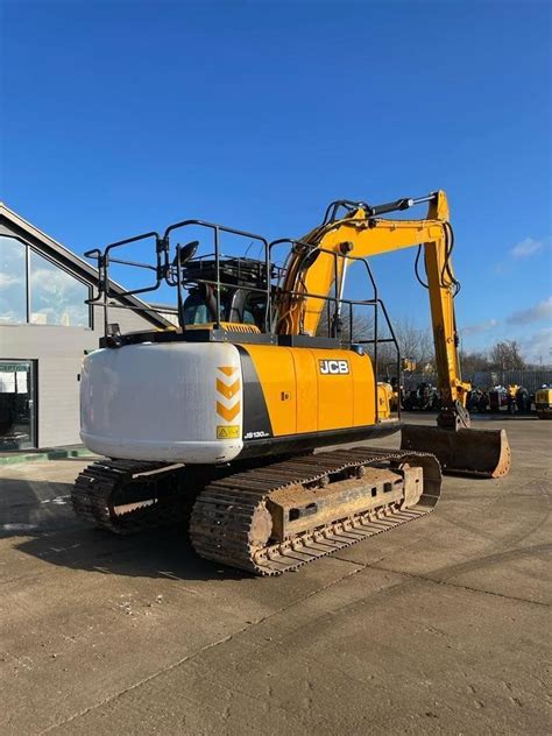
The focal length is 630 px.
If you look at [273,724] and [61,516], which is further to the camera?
[61,516]

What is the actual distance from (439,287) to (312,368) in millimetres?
5064

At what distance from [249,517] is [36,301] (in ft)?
40.9

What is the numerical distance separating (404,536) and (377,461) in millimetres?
1063

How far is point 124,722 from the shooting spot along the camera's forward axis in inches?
129

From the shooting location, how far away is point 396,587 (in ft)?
17.2

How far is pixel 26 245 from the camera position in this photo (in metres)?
15.8

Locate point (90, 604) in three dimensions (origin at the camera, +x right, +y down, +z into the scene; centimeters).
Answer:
(-148, 188, 498)

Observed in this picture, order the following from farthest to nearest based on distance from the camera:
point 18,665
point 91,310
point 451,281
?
point 91,310
point 451,281
point 18,665

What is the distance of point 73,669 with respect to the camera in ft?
12.8

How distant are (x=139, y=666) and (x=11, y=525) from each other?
179 inches

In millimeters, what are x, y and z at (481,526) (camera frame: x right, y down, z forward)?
(2403, 1858, 7320)

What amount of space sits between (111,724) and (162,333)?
355 cm

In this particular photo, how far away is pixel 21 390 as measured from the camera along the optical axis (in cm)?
1547

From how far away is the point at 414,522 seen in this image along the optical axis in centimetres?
758

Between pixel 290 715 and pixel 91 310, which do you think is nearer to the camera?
pixel 290 715

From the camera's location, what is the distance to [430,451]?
1129 cm

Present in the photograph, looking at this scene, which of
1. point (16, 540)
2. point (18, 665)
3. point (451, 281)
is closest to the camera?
point (18, 665)

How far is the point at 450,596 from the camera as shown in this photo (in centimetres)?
503

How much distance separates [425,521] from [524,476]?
4054mm

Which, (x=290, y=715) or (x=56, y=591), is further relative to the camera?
(x=56, y=591)

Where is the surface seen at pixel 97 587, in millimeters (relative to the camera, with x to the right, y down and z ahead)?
(-1542, 1894, 5402)

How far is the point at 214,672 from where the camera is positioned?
150 inches
